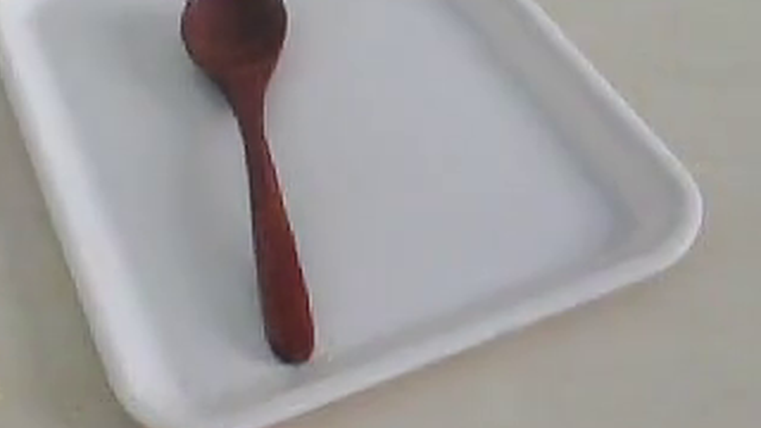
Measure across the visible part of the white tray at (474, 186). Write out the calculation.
Real size ≈ 19.4 cm
Edge pixels: (57, 226), (567, 42)
Size in pixels = √((567 - 57)² + (226 - 42)²) = 542 px
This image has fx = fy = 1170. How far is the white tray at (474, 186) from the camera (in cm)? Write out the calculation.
Depth = focal length · real size / size in pixels = 1170 · 19.4 / 542 = 41.9 cm
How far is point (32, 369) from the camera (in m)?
0.380
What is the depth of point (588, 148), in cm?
40.3
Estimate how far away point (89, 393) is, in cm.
37.1
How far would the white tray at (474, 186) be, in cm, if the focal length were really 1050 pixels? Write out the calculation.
Depth = focal length · real size / size in pixels = 1050 · 19.4 / 542 = 37.6 cm
